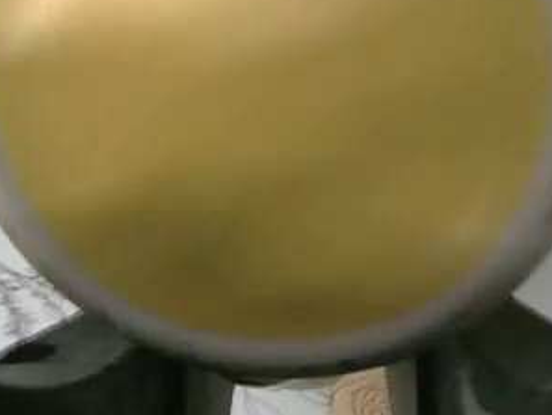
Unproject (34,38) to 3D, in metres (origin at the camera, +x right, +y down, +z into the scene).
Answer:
(-0.021, -0.015, 0.063)

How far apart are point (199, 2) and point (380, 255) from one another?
0.028 metres

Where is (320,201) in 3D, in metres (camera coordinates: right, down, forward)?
(0.004, -0.001, 0.066)

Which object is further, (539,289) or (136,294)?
(539,289)

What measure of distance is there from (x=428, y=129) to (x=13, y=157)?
0.038 meters

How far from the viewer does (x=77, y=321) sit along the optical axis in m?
0.091

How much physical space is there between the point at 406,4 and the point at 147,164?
0.027m

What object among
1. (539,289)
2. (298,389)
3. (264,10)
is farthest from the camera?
(298,389)

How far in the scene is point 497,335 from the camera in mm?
80

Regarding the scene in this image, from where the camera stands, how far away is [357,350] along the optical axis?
0.238 feet

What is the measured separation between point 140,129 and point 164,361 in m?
0.024

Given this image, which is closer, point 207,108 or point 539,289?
point 207,108

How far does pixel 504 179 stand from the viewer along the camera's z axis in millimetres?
66

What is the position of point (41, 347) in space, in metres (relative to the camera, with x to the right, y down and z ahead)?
(-0.025, 0.015, 0.081)

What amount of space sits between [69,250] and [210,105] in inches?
0.78

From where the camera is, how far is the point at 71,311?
202 mm

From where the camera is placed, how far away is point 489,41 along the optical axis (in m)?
0.060

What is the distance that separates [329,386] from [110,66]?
0.147 meters

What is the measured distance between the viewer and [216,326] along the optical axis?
7.2cm

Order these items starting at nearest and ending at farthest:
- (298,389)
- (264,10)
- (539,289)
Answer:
(264,10), (539,289), (298,389)

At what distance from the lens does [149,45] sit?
0.062m

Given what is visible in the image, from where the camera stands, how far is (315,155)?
2.52 inches

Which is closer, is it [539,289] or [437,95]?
[437,95]
